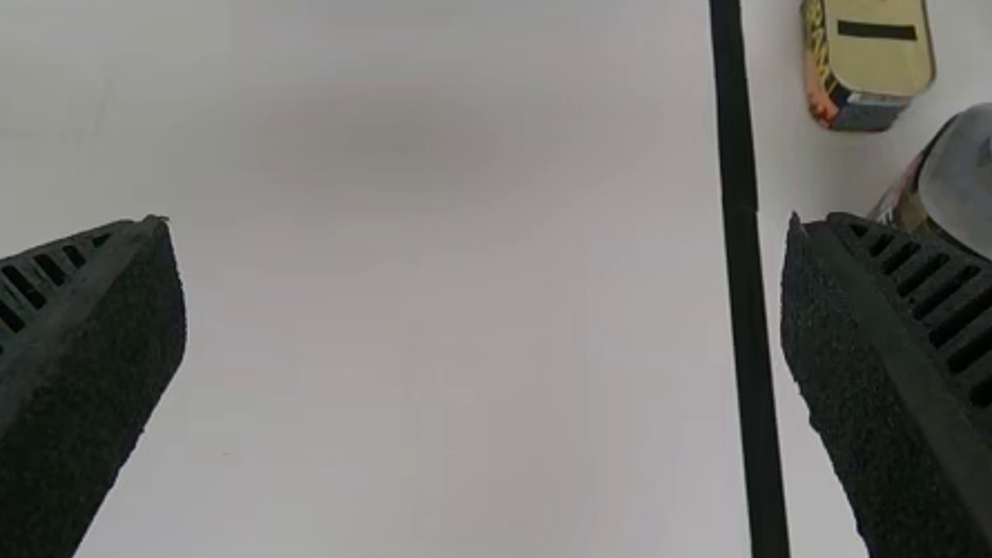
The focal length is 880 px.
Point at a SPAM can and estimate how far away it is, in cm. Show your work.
Pixel: (868, 63)
Edges: (805, 37), (928, 31)
Apparent size = sqrt((928 - 805)**2 + (37 - 31)**2) = 123 px
Physical size ~ 6.3 cm
Distance from the camera = focal length * physical size / apparent size = 880 * 6.3 / 123 = 45.1 cm
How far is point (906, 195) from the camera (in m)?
0.37
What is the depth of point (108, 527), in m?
0.40
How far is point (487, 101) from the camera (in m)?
0.50
